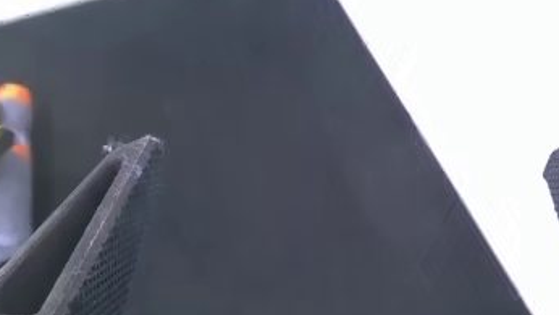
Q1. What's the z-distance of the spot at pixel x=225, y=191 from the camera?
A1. 52.0 cm, roughly.

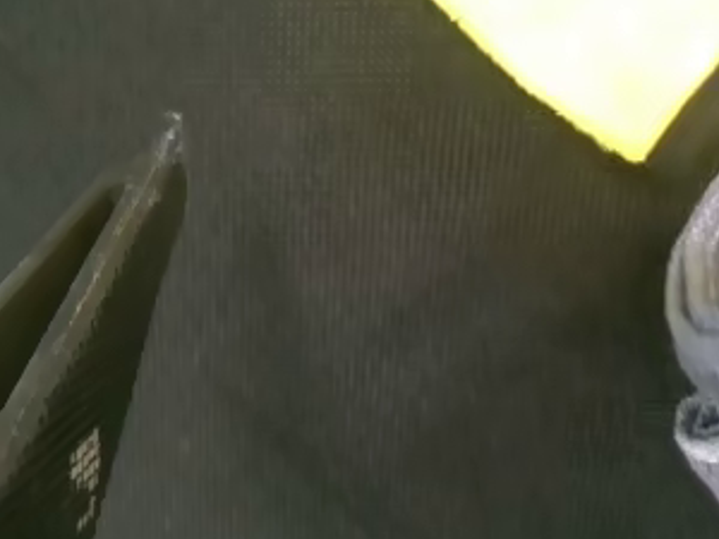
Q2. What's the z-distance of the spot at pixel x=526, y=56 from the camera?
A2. 14.3 cm, roughly.

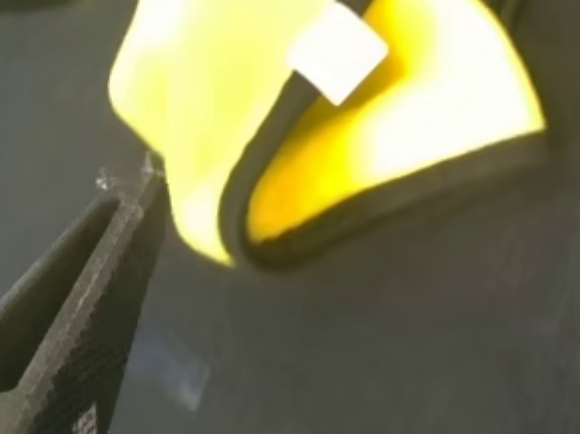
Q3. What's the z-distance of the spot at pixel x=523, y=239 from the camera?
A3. 22.5 cm, roughly.

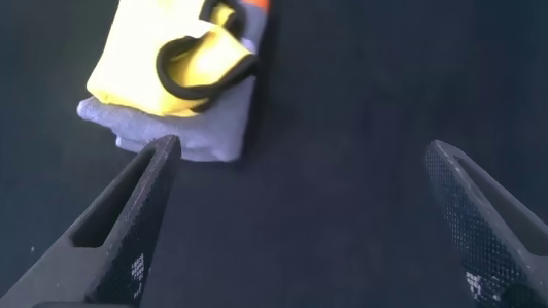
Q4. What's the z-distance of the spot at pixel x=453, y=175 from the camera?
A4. 10.4 cm, roughly.

